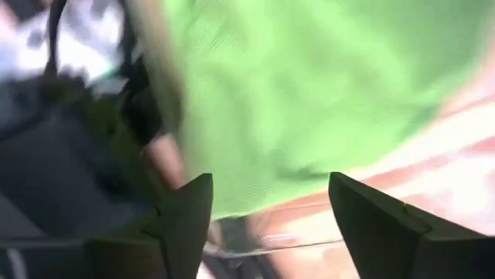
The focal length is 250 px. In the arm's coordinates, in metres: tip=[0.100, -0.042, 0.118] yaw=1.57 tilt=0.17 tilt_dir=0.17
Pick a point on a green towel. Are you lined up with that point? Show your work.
Green towel: at (322, 77)
Spot straight below the gripper: (256, 90)
Gap right in the picture: about 0.058 m
Gap up in the picture: about 0.011 m
Picture right, in the arm's axes = (cos(yaw), sin(yaw)) = (cos(1.57), sin(1.57)) = (0.001, 1.000)
Picture up, in the arm's axes = (-sin(yaw), cos(yaw)) = (-1.000, 0.001)
Move = gap right * picture right + gap up * picture up = 0.058 * (0.001, 1.000) + 0.011 * (-1.000, 0.001) = (-0.011, 0.058) m
Target = tip + move = (0.100, -0.042) + (-0.011, 0.058) = (0.089, 0.016) m
Distance to move = sqrt((-0.011)^2 + 0.058^2) = 0.059 m
Lined up (within 0.02 m)? 0.059 >= 0.02, so no
